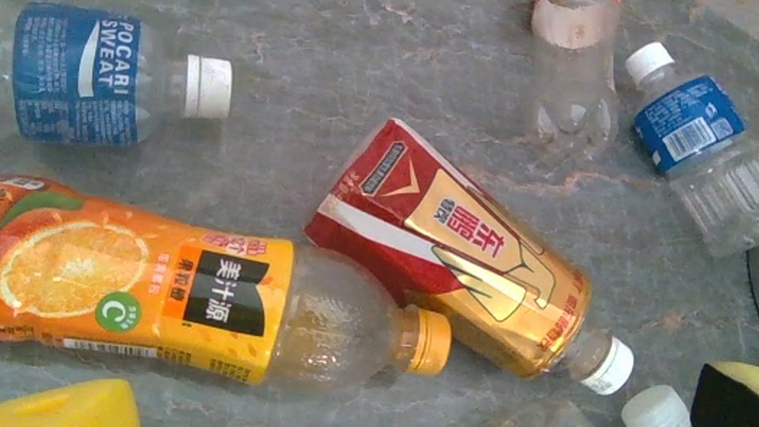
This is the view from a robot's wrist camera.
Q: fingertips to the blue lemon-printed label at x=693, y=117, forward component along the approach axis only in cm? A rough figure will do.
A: The forward distance from the fingertips along the gripper's axis to the blue lemon-printed label at x=693, y=117 is 30 cm.
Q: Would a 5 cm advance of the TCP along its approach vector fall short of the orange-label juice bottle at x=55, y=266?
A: yes
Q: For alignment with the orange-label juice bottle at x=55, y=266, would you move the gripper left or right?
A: The lateral correction needed for the orange-label juice bottle at x=55, y=266 is to the left.
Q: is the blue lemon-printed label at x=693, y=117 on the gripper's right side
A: yes
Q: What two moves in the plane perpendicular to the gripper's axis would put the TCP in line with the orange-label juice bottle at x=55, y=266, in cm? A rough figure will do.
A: The sideways and vertical offset from the gripper's axis to the orange-label juice bottle at x=55, y=266 is 13 cm to the left and 4 cm down.
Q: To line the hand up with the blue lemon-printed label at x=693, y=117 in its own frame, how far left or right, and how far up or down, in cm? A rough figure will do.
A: To center the blue lemon-printed label at x=693, y=117 on the tool axis, the gripper moves 19 cm to the right and 5 cm down.
